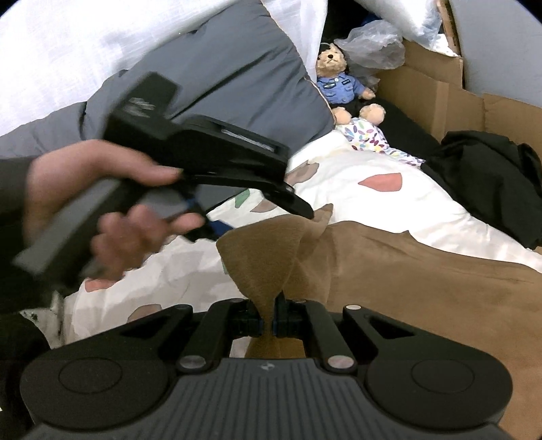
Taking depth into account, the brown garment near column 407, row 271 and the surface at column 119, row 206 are 12.6 inches apart.
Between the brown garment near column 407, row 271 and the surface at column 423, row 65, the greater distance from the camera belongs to the surface at column 423, row 65.
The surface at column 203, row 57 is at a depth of 17.3 inches.
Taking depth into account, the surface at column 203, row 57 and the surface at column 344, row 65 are 14.9 inches apart.
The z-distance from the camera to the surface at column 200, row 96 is 18.1 inches.
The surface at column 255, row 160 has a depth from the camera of 7.3 inches.
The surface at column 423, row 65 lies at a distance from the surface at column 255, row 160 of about 21.6 inches.
